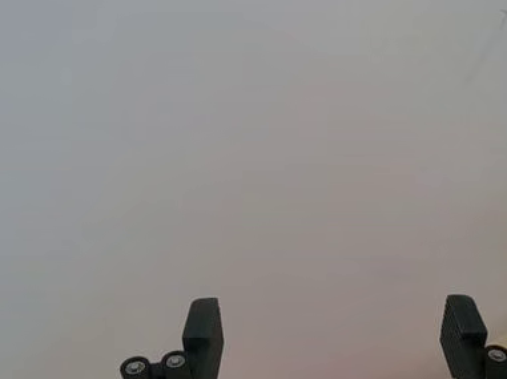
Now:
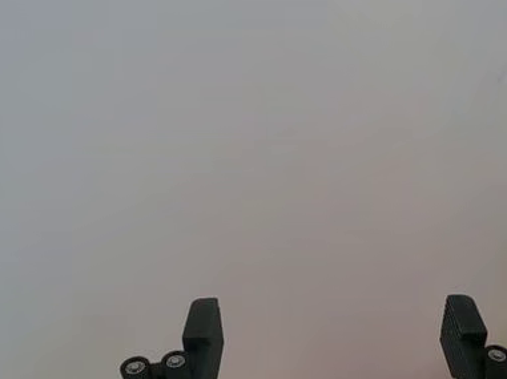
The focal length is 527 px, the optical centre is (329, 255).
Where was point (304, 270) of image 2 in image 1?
[271, 271]
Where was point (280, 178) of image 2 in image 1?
[245, 176]
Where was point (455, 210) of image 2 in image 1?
[427, 210]
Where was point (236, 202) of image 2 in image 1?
[199, 201]
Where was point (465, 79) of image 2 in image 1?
[436, 76]
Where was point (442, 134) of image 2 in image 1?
[413, 132]
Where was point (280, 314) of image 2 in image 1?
[246, 316]
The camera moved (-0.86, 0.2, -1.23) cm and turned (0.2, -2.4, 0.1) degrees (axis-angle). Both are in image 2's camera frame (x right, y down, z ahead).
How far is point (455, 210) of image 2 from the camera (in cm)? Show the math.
Same point in image 1: (427, 210)
Lens distortion: small
With the camera's turn undone = (427, 210) rotated by (-0.2, 2.4, -0.1) degrees = (450, 211)
Shift in x = 450 - 455 = -5 px, too small to triangulate
Depth by eye ≈ 53.8 cm
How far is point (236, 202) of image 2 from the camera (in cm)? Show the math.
Same point in image 1: (199, 201)
Lens distortion: small
With the camera's turn undone = (199, 201) rotated by (-0.2, 2.4, -0.1) degrees = (222, 204)
Shift in x = 222 - 236 = -14 px
Pixels from centre = 222 - 329 = -107 px
Depth = (focal length × move right - pixels from centre × move ahead) / shift = (527 × (-0.86) - (-107) × (-1.23)) / (-14) = (-453.22 - 131.61) / (-14) = -584.83 / (-14) = 41.8 cm
